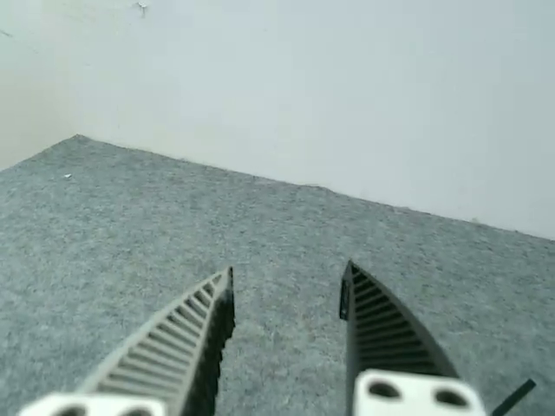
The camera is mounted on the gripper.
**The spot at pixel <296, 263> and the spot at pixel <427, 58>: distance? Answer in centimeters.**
The distance is about 24.3cm.

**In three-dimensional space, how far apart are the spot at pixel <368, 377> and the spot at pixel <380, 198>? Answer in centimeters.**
Around 42.3cm.

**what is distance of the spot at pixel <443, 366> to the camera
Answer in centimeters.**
8.3cm or so.

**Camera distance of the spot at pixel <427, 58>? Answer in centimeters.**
I'd estimate 39.4cm.

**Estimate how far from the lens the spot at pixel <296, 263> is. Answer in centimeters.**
It's roughly 37.3cm from the lens.

